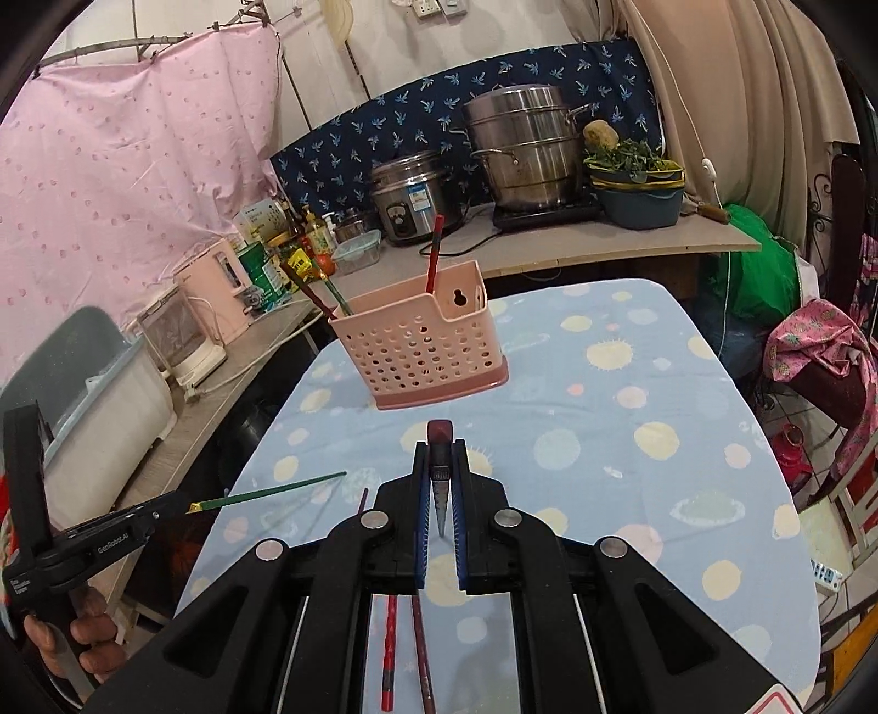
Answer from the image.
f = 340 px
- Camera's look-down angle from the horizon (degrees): 32
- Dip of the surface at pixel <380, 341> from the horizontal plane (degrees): 89
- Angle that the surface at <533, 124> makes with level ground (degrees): 87
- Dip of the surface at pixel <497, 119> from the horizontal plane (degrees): 89
